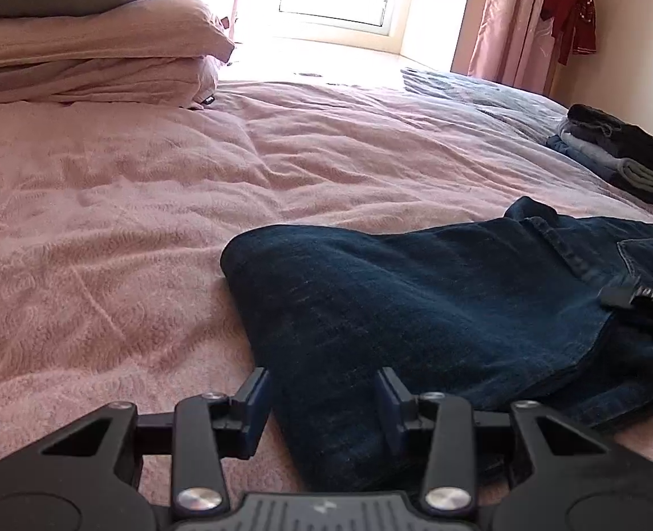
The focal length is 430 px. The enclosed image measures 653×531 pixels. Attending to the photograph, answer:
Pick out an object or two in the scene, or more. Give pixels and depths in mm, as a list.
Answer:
- red garment (574, 15): 1785 mm
- pink bedspread (80, 232): 270 mm

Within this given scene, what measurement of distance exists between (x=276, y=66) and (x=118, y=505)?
45.12 inches

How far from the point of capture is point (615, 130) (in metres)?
0.700

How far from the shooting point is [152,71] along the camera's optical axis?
643 mm

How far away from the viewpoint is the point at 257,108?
0.680m

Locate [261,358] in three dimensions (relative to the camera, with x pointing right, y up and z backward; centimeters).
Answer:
(-3.2, -4.5, -20.5)

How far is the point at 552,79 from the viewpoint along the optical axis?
2059 millimetres

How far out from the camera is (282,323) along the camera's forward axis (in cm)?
21.2

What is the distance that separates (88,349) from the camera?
0.663ft

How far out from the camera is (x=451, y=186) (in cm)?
53.2

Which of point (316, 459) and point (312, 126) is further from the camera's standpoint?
point (312, 126)

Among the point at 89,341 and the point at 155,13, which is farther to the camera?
the point at 155,13

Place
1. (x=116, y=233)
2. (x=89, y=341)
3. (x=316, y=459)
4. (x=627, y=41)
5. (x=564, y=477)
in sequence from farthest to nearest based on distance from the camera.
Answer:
(x=627, y=41) → (x=116, y=233) → (x=89, y=341) → (x=316, y=459) → (x=564, y=477)

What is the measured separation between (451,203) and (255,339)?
328 millimetres

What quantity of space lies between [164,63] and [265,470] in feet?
2.296

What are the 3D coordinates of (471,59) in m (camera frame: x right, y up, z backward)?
(0.791, 1.129, -2.059)

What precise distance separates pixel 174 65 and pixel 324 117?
28.1cm

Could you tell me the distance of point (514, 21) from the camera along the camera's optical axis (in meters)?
1.849
